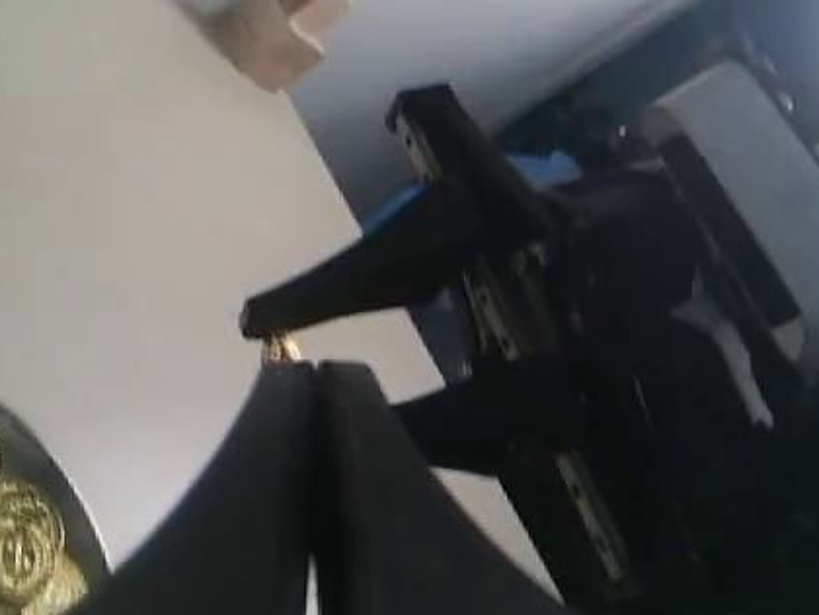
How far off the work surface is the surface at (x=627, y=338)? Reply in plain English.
It's 25.0 centimeters up.
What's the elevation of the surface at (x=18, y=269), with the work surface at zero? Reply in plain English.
Its height is 0.0 centimeters.
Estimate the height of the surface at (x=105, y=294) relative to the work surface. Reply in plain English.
Its height is 0.0 centimeters.
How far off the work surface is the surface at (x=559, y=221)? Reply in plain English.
It's 25.1 centimeters up.
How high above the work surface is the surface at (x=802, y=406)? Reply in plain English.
It's 27.7 centimeters up.
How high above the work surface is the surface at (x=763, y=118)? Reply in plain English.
Its height is 30.9 centimeters.
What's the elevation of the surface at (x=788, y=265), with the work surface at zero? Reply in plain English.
It's 29.3 centimeters up.
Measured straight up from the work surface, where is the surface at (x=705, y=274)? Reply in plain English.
It's 27.6 centimeters up.
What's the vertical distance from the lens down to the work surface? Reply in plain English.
The camera is at 27.9 centimeters.
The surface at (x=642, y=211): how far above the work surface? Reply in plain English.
It's 27.2 centimeters up.
